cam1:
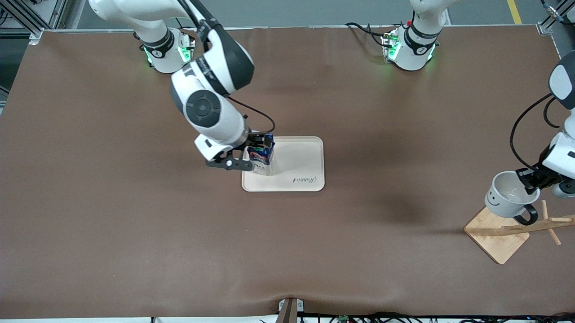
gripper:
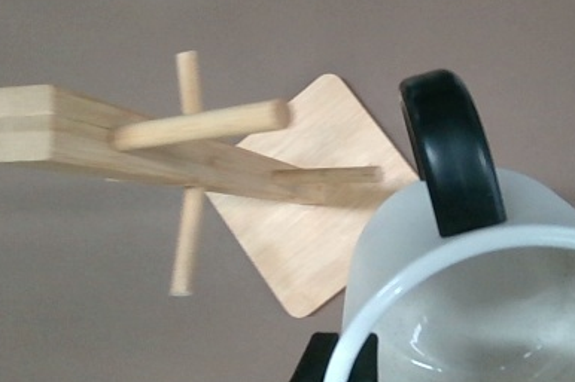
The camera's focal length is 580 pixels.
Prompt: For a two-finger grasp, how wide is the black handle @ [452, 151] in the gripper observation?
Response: 16mm

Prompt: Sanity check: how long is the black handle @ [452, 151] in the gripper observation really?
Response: 38mm

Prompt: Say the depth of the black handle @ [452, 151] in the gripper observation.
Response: 126mm

